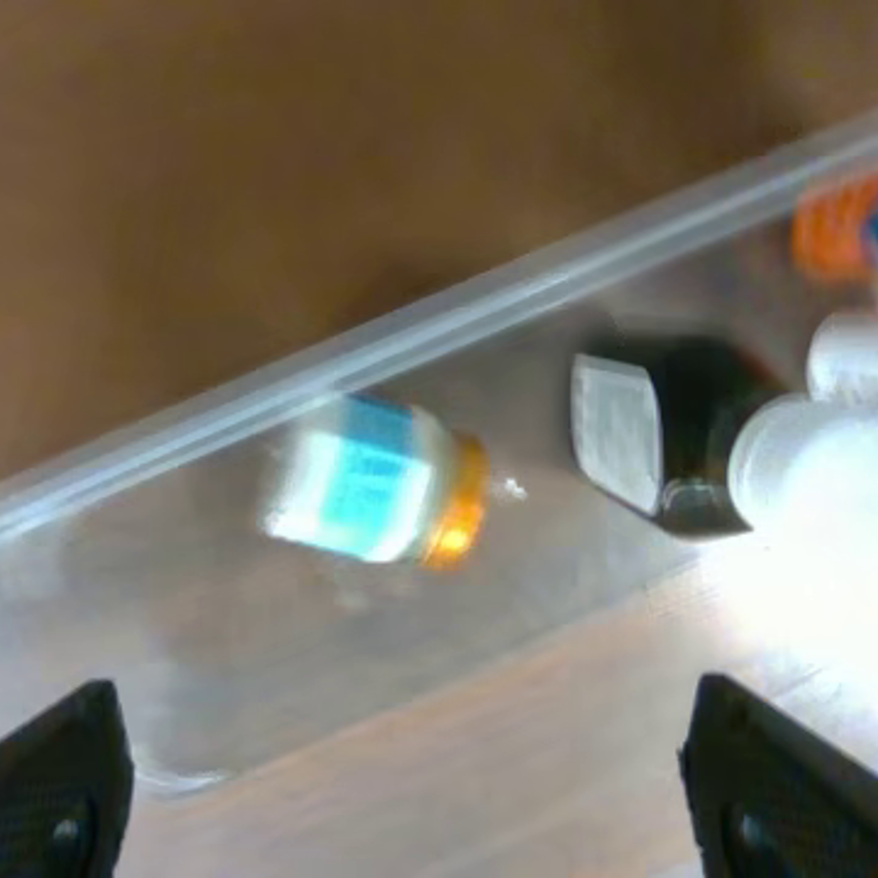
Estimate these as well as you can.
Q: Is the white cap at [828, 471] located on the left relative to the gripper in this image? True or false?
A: False.
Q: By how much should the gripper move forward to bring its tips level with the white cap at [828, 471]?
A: Approximately 6.3 cm.
